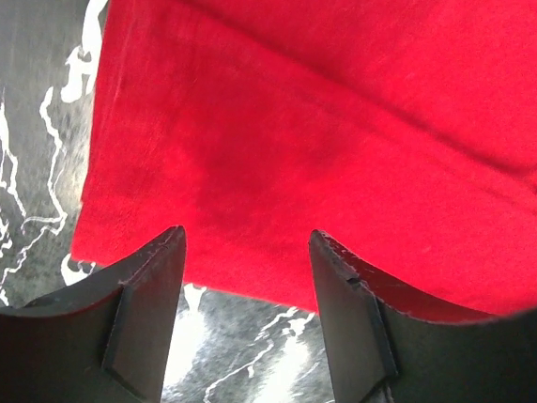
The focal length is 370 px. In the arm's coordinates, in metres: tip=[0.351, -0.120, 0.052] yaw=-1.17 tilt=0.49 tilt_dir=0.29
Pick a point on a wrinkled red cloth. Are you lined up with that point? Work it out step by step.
Wrinkled red cloth: at (366, 104)
Spot straight below the gripper: (244, 204)
Error right in the image ≈ 0.056 m
Error up in the image ≈ 0.049 m
Image right, in the arm's axes = (cos(yaw), sin(yaw)) = (cos(-1.17), sin(-1.17)) = (0.390, -0.921)
Image up, in the arm's axes = (-sin(yaw), cos(yaw)) = (0.921, 0.390)
Move = error right × image right + error up × image up = 0.056 × (0.390, -0.921) + 0.049 × (0.921, 0.390) = (0.067, -0.032) m
Goal = tip + move = (0.351, -0.120) + (0.067, -0.032) = (0.418, -0.152) m
Length of the move = √(0.067² + (-0.032)²) = 0.074 m
Lined up (within 0.02 m)? 0.074 ≥ 0.02, so no
